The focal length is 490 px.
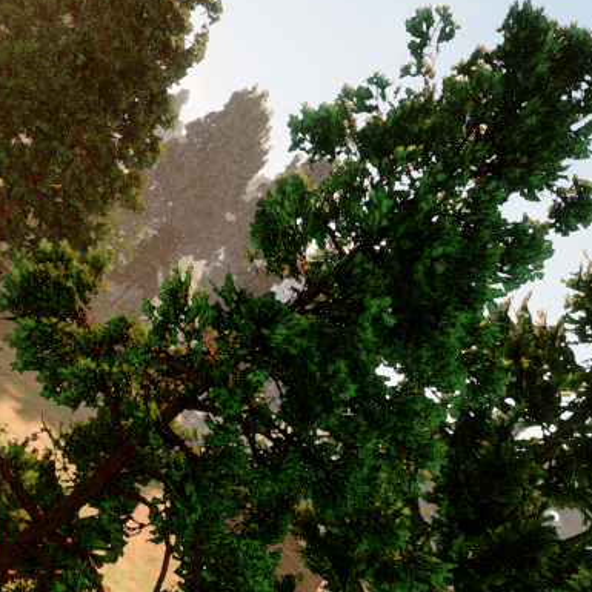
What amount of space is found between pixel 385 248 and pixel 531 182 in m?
3.04

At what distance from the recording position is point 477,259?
8743 mm

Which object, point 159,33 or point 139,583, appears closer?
point 159,33

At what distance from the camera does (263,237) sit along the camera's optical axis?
7247 mm

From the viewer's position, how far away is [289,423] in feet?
27.4

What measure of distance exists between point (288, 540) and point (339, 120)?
6326 cm

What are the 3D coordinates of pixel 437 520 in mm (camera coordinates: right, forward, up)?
(4073, 14093, -6588)

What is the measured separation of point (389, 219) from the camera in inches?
324

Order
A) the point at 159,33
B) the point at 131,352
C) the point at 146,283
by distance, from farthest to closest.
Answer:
the point at 146,283, the point at 159,33, the point at 131,352

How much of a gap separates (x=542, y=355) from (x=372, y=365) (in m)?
9.65

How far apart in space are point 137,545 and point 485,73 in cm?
4349

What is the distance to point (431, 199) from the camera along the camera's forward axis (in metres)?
7.70

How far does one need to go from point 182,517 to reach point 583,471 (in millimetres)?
12580

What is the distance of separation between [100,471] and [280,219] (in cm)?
559

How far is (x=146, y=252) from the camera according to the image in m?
76.2

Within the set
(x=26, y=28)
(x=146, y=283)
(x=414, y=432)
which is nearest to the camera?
(x=414, y=432)

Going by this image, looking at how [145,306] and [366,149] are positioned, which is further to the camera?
[366,149]

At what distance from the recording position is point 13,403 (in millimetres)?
44235

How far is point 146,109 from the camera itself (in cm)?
2777

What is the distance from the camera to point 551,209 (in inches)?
419

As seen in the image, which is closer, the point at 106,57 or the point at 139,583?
the point at 139,583

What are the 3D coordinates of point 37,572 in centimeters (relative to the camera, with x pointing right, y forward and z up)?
(-516, 857, -553)

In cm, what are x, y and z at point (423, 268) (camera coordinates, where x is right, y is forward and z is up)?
(177, 746, 32)
